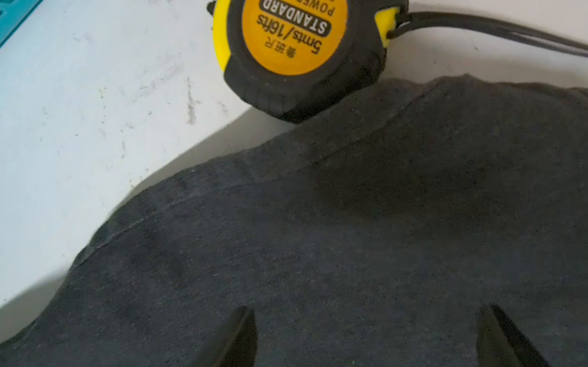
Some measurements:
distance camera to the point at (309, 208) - 0.16 m
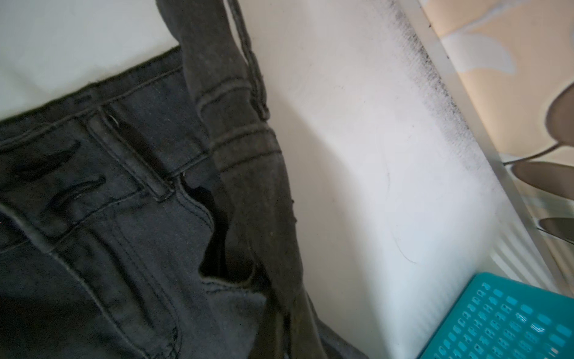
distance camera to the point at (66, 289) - 0.13 m
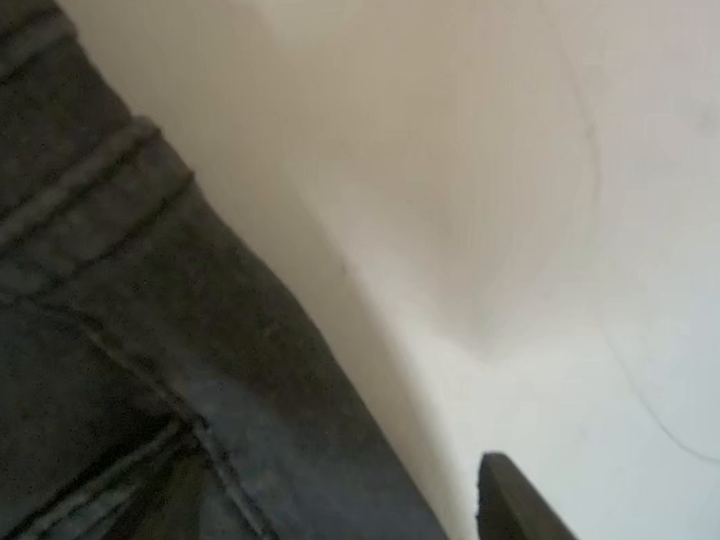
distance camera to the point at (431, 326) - 0.11 m
